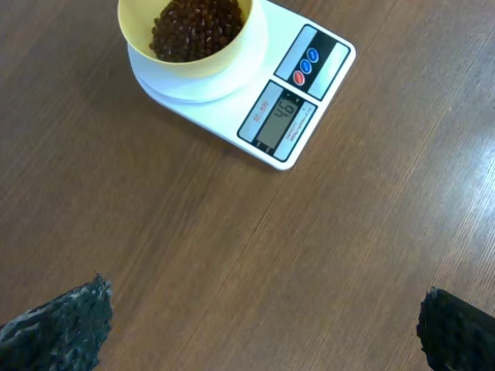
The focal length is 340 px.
If the gripper moves 0.2 m in the direction it points, is it still short of the white scale seen at (260,103), or not?
Answer: yep
How far forward must the end effector still travel before its fingertips draw level with the pale-yellow bowl seen at (133,24)?
Answer: 0.264 m
Exercise: find the lateral displacement from the fingertips to the white scale seen at (260,103).
Answer: left by 0.010 m
